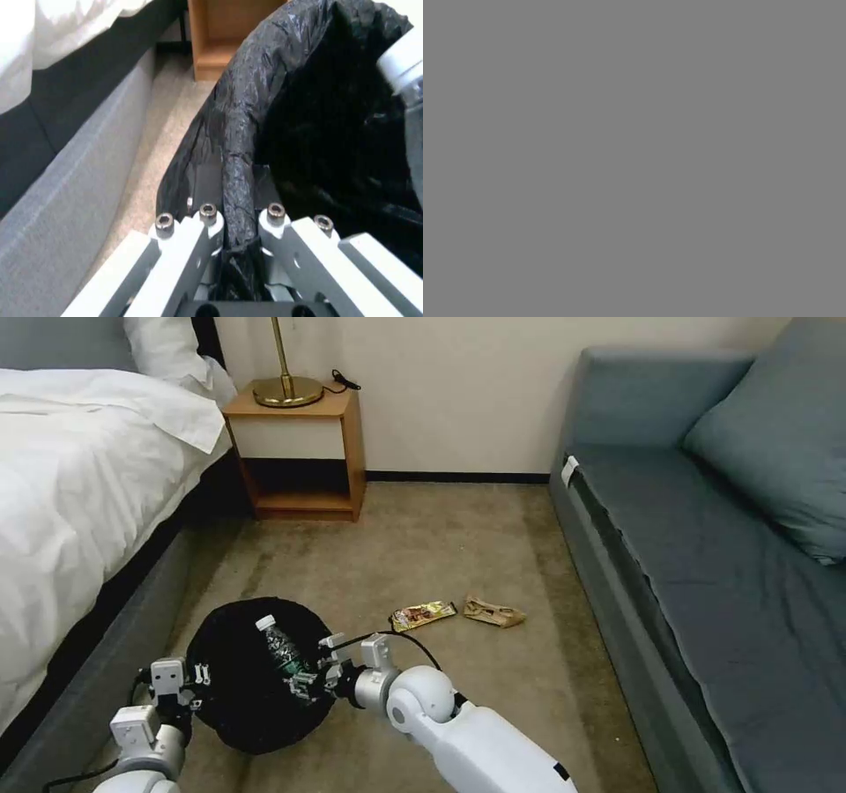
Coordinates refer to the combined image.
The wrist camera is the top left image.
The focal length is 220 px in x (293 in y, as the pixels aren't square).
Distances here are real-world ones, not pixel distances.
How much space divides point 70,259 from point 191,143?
1.219 ft

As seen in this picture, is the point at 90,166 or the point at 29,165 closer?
the point at 29,165

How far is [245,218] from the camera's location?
0.09 meters

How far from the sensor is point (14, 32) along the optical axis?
0.25 m

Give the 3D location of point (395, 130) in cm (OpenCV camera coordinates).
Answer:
(13.6, -1.6, 15.8)

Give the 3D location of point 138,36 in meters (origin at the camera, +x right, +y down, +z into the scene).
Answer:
(-0.224, -0.279, 0.643)

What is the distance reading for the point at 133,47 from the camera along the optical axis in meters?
0.62

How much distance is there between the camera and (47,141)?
0.36 metres

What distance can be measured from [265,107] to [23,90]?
34.1 centimetres

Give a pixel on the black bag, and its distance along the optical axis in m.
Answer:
[237,145], 0.107 m

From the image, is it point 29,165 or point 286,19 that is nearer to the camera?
point 286,19

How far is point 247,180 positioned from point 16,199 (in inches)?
15.06

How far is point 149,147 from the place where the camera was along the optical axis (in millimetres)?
702

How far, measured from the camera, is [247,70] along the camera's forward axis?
4.76 inches

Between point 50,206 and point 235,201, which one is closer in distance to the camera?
point 235,201

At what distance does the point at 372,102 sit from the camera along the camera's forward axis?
161mm

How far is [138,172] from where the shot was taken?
2.053 feet

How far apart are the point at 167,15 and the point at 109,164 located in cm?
59.4
